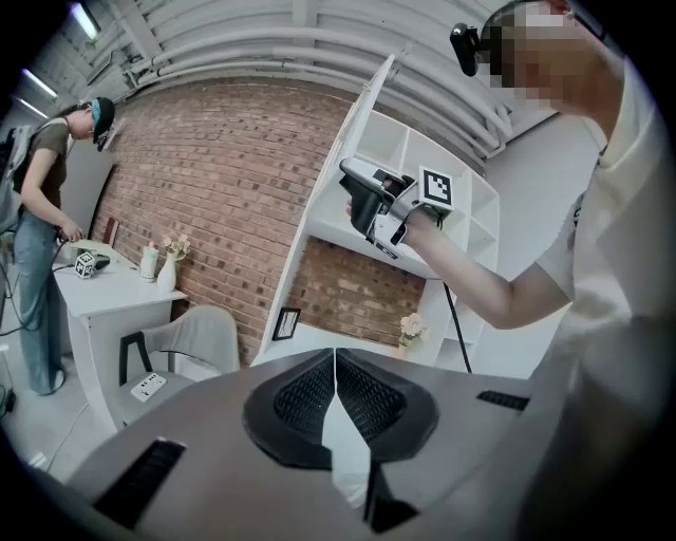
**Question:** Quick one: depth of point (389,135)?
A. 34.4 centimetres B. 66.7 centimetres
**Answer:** B.

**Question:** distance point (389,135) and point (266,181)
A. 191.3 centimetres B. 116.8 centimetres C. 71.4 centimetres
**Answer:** C.

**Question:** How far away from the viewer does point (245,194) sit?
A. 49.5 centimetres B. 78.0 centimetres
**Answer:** B.

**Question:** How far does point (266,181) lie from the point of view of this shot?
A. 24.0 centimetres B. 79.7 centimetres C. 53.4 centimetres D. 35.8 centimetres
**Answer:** B.

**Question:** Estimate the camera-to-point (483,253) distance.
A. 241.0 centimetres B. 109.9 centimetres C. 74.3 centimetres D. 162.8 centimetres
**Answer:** C.

